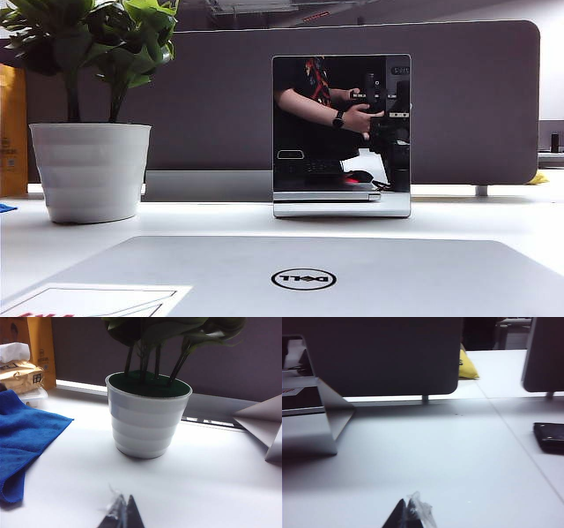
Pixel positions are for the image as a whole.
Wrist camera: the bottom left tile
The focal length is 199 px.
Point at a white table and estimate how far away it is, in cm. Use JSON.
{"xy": [211, 484], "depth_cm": 34.7}
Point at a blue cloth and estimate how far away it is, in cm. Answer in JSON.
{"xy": [24, 440], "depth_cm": 38.9}
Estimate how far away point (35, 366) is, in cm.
53.0
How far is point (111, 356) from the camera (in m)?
0.64
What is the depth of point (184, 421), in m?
0.56
